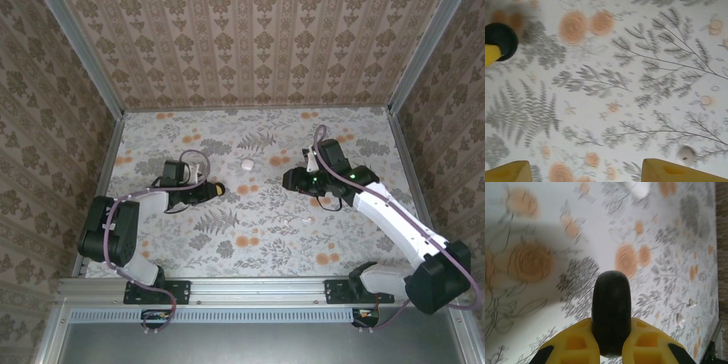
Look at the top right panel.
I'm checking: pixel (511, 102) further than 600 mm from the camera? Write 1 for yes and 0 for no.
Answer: 0
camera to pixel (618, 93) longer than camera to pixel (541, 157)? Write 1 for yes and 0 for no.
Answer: 0
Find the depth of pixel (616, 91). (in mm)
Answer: about 286 mm
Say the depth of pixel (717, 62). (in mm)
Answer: about 236 mm
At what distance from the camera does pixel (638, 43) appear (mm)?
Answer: about 271 mm
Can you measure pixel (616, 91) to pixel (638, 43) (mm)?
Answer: about 57 mm
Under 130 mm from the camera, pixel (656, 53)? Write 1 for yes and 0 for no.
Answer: 0
